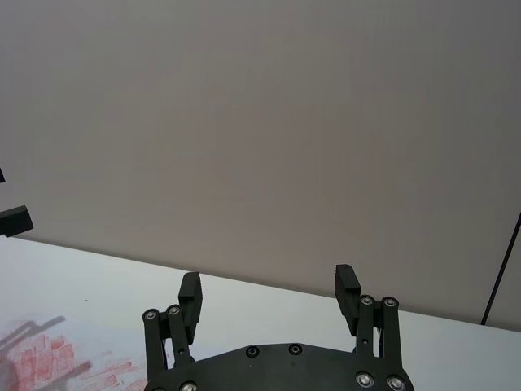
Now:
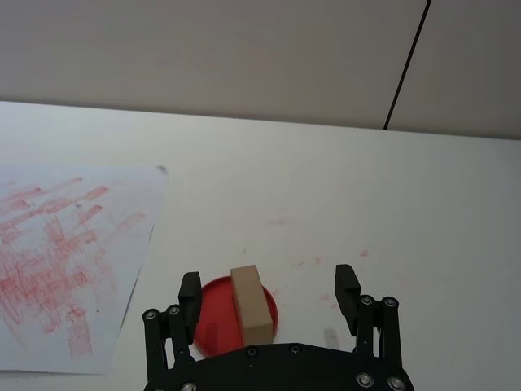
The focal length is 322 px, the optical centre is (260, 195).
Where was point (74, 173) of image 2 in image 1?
hidden
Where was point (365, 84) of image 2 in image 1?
[457, 278]
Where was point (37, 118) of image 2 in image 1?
[134, 278]
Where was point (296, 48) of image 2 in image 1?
[382, 240]
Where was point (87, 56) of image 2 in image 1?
[187, 229]
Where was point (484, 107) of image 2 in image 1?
out of view
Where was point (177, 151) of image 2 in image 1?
[256, 332]
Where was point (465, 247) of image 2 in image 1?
out of view
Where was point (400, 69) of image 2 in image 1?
[496, 269]
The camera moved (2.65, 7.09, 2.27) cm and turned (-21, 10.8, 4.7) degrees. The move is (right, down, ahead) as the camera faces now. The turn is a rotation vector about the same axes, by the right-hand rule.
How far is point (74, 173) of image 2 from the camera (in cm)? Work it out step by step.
Match in image 1: hidden, so can't triangulate
Depth ≈ 34.4 cm
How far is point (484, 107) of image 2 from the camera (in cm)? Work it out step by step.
Match in image 1: out of view, so can't triangulate
Depth ≈ 39.0 cm
